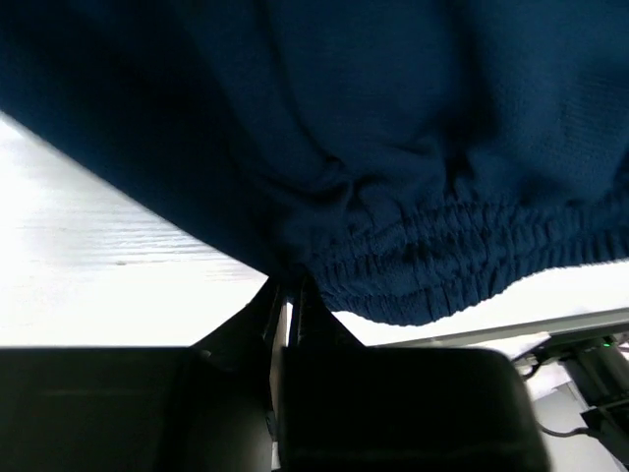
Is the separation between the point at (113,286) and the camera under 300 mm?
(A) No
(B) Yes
B
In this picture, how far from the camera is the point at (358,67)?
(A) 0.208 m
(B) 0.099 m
B
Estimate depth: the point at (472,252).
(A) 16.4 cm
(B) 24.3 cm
A
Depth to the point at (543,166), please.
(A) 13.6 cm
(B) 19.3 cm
A
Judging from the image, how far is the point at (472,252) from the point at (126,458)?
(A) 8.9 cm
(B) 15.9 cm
B
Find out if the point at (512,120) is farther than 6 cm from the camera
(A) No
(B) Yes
B
